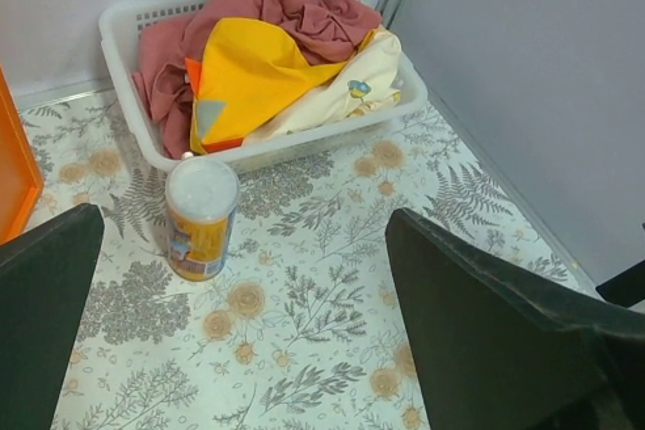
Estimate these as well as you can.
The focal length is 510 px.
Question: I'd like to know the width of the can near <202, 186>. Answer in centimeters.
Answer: 5.7 cm

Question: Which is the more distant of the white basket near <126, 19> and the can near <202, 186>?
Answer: the white basket

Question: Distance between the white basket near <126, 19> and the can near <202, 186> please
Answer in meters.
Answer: 0.295 m

